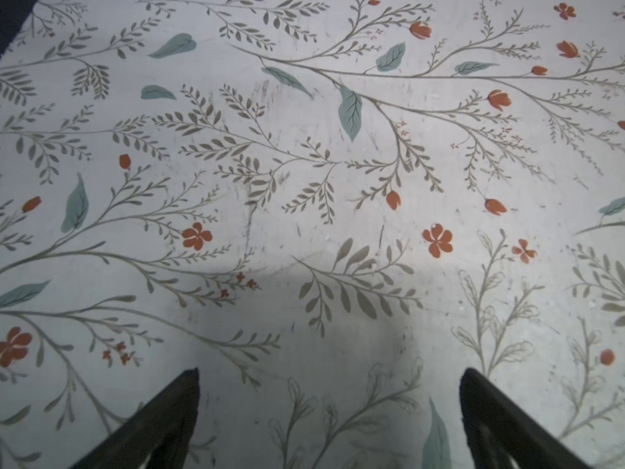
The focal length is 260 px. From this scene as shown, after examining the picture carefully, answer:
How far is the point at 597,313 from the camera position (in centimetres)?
12.2

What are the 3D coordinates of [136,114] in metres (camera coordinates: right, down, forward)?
(-0.108, -0.069, 0.170)

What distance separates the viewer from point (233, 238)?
14.2cm

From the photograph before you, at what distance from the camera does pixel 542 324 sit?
0.121 metres

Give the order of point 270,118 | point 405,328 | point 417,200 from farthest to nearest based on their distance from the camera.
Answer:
1. point 270,118
2. point 417,200
3. point 405,328

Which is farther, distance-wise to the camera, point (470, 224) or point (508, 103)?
point (508, 103)

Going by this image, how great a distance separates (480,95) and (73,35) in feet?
0.926

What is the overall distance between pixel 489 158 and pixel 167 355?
199mm

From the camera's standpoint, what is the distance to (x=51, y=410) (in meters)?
0.120

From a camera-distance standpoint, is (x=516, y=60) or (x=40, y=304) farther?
(x=516, y=60)

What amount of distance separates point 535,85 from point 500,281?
0.135 m

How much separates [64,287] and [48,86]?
0.130 m

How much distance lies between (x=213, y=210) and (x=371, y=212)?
0.087 m

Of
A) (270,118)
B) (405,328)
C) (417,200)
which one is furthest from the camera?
(270,118)

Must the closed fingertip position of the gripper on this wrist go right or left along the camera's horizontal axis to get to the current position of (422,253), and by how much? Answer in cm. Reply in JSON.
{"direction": "right", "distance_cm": 5.3}

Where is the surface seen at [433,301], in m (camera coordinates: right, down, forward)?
(0.060, 0.031, 0.127)

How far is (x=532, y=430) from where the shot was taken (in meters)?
0.063

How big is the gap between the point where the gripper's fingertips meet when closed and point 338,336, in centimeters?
3.2

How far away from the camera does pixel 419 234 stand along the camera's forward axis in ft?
0.454

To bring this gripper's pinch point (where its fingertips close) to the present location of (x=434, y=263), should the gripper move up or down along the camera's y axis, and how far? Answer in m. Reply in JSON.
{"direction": "up", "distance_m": 0.037}

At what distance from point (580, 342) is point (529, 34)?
0.199 m

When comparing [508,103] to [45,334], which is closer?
[45,334]

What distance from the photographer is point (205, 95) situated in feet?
0.570

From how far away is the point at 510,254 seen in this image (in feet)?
0.436

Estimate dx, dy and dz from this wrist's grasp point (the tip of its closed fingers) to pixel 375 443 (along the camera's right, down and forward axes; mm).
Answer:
(22, 32, 16)

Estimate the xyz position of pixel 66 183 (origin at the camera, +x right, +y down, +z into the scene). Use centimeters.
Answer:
(-13.7, -2.6, 15.6)

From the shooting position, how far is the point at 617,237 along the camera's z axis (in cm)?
13.3
